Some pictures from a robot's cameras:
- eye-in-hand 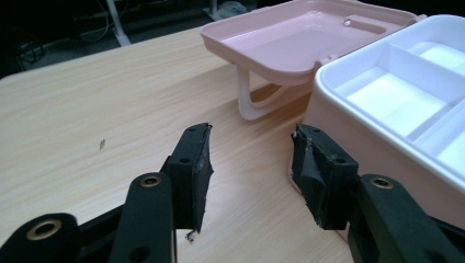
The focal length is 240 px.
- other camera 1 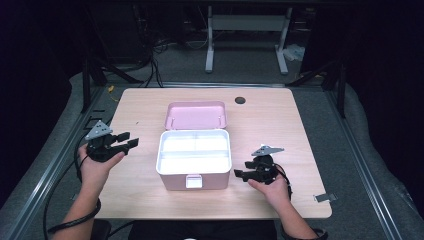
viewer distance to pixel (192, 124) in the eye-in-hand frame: 31.7 cm
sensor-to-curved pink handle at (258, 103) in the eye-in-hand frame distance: 29.9 cm
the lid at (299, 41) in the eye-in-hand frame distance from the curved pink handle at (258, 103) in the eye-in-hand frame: 9.3 cm
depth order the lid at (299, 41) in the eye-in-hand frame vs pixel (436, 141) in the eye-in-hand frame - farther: the lid at (299, 41) in the eye-in-hand frame
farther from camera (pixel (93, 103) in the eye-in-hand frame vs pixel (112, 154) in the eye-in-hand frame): pixel (93, 103) in the eye-in-hand frame
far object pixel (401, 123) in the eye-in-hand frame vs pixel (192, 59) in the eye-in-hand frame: pixel (192, 59) in the eye-in-hand frame
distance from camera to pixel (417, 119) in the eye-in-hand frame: 18.3 cm
